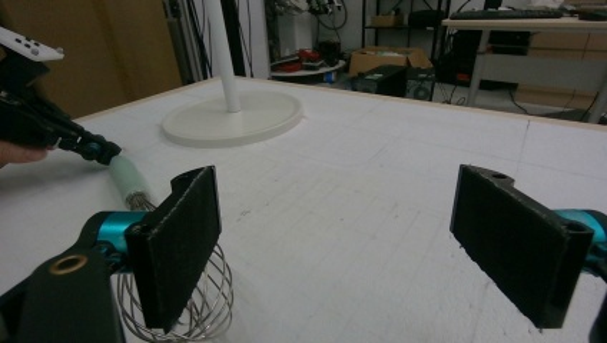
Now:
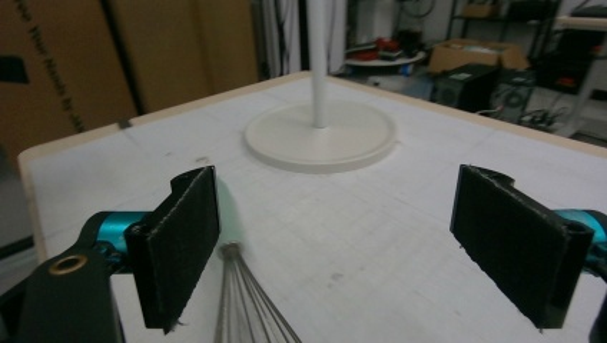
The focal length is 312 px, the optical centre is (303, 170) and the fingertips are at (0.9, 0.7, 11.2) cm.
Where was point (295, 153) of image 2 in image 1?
[210, 133]
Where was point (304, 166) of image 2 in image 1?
[219, 141]
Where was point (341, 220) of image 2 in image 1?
[251, 176]
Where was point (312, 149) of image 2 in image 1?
[227, 128]
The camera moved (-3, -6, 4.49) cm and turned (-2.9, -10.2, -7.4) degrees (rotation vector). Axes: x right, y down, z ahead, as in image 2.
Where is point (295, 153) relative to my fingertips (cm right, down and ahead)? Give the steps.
Match in image 1: (210, 133)
Lens distortion: small
Corrected for the turn = (210, 133) rotated by (2.9, 10.2, 7.4) degrees = (274, 111)
Disparity in y = 111 - 153 = -42 px
Pixels from centre = 111 - 170 = -59 px
Depth = (focal length * move down - pixels from centre * move ahead) / disparity = (312 * (-6) - (-59) * 4.49) / (-42) = (-1872 - (-264.91)) / (-42) = -1607.09 / (-42) = 38.3 cm
Right of the camera = (x - centre x) * depth / focal length = (295 - 303) * 38.3 / 312 = -1.0 cm
Down from the camera = (y - centre y) * depth / focal length = (153 - 170) * 38.3 / 312 = -2.1 cm
Offset = (right, down, depth) - fingertips = (-1.0, -2.1, 38.3) - (0.9, 0.7, 11.2) = (-1.9, -2.8, 27.1) cm
Between the fingers? no
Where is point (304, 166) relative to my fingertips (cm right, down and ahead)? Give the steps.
Match in image 1: (219, 141)
Lens distortion: small
Corrected for the turn = (219, 141) rotated by (2.9, 10.2, 7.4) degrees = (281, 119)
Disparity in y = 119 - 166 = -47 px
Pixels from centre = 119 - 170 = -51 px
Depth = (focal length * move down - pixels from centre * move ahead) / disparity = (312 * (-6) - (-51) * 4.49) / (-47) = (-1872 - (-228.99)) / (-47) = -1643.01 / (-47) = 35.0 cm
Right of the camera = (x - centre x) * depth / focal length = (304 - 303) * 35.0 / 312 = 0.1 cm
Down from the camera = (y - centre y) * depth / focal length = (166 - 170) * 35.0 / 312 = -0.4 cm
Offset = (right, down, depth) - fingertips = (0.1, -0.4, 35.0) - (0.9, 0.7, 11.2) = (-0.8, -1.1, 23.8) cm
Between the fingers? no
